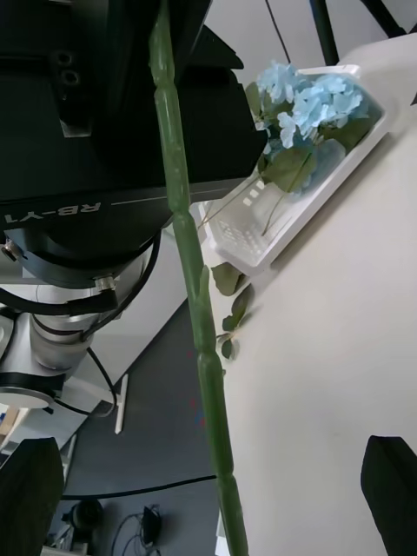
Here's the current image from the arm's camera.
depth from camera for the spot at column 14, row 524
8.0 cm
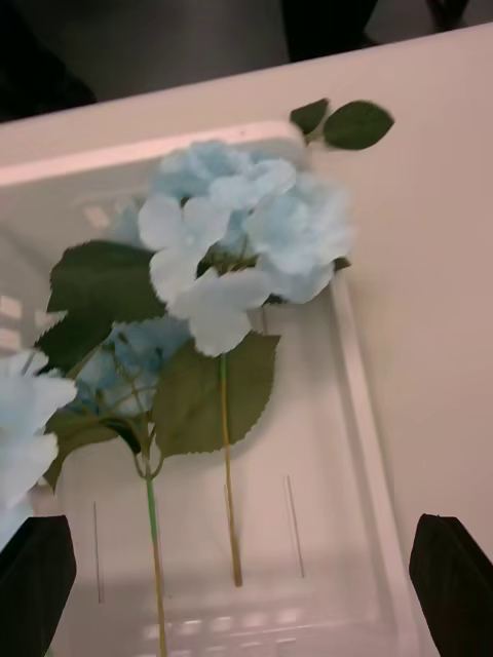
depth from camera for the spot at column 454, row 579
8.7 cm
